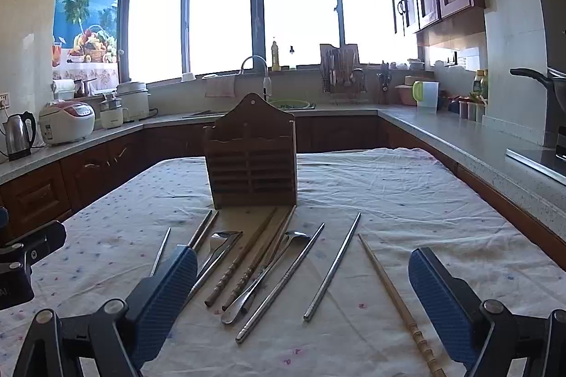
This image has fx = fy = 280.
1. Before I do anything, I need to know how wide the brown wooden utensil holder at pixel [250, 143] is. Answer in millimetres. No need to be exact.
146 millimeters.
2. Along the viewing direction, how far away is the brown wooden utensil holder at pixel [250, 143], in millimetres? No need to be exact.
430 millimeters.
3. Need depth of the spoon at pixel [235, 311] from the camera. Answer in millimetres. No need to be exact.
230 millimeters.
